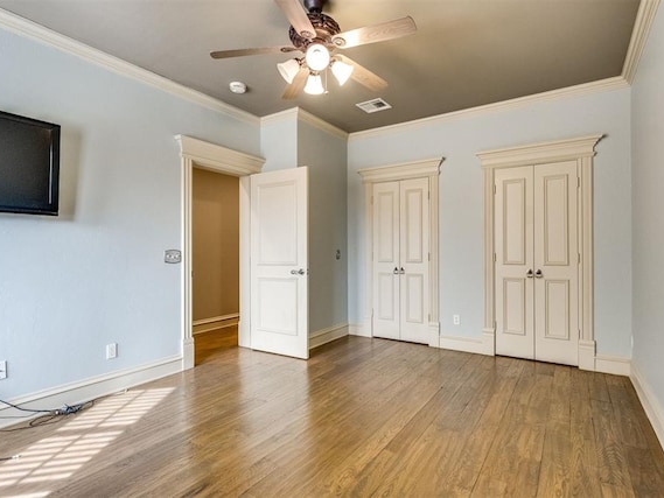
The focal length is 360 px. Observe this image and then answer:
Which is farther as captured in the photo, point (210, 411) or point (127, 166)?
point (127, 166)

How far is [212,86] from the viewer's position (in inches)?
141

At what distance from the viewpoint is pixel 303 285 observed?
3903 mm

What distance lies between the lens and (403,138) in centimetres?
465

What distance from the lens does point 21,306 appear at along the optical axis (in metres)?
2.58

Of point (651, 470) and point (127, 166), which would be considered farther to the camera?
point (127, 166)

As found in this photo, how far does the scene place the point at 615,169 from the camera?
132 inches

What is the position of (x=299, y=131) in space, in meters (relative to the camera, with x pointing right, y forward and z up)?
(-0.38, 4.26, 1.38)

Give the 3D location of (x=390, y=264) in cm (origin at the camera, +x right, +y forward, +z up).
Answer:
(77, 475, -20)

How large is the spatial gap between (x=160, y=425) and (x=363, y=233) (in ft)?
10.7

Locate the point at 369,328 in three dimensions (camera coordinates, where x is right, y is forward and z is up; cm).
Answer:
(51, 488, -107)

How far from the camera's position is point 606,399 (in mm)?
2780

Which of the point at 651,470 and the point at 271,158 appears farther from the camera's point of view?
the point at 271,158

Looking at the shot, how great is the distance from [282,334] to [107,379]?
167 cm

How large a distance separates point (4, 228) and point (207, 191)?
3240 millimetres

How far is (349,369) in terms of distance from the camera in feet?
11.7

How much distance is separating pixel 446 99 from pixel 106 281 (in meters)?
3.68

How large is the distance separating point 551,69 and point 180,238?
3751 mm

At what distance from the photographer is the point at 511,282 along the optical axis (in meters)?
3.89

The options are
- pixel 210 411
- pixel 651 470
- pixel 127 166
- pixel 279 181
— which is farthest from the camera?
pixel 279 181

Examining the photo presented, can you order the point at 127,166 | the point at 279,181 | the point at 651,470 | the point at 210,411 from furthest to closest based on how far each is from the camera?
the point at 279,181
the point at 127,166
the point at 210,411
the point at 651,470

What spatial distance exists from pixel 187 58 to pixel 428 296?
351 centimetres

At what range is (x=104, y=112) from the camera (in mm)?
3041
